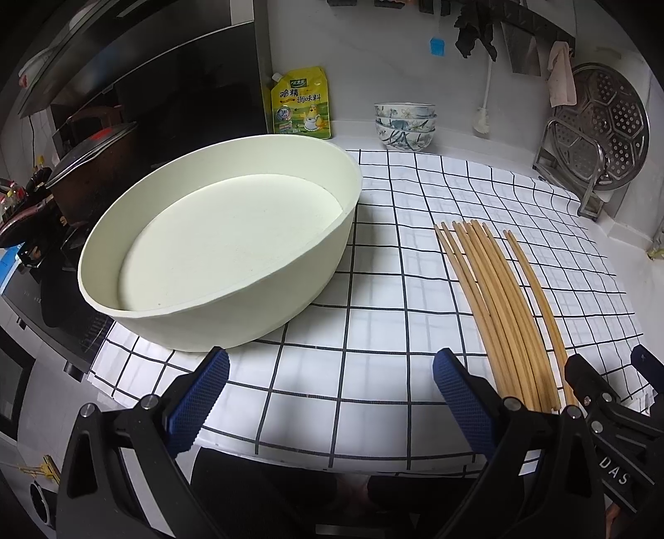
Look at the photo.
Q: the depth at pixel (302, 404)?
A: 15.3 cm.
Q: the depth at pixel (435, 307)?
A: 20.5 cm.
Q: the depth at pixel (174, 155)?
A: 49.7 cm.
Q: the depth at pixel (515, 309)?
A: 19.3 cm.
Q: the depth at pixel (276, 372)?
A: 17.0 cm.
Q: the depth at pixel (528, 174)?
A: 43.5 cm.
